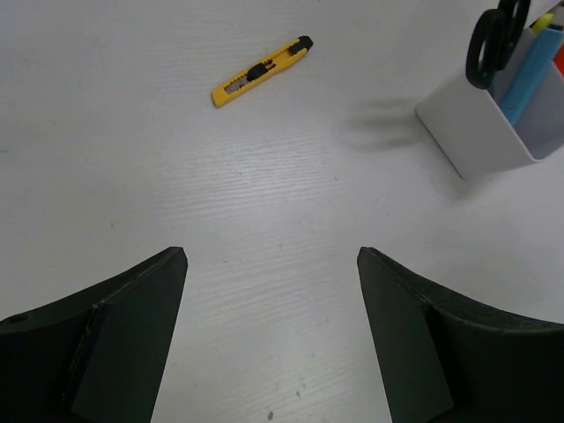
**Question:** Estimate the distance from the camera to the loose cutter at <261, 70>.
**Answer:** 27.4 centimetres.

**Question:** Roughly how much farther back than the point at <172, 110> is the point at <423, 133>?
**Answer:** 7.2 centimetres.

**Question:** Where along the depth axis is the point at <126, 135>, counting from the camera?
**Answer:** 24.2 centimetres.

**Question:** Given the point at <161, 264> and the point at <74, 111>, return the one closer to the camera.
**Answer:** The point at <161, 264>.

**Question:** The point at <514, 166> is how far from the camera?
**Answer:** 28.3 centimetres.

**Question:** Judge whether the point at <480, 304> lies more than 5 centimetres away from the camera. (yes/no)
**Answer:** Yes.

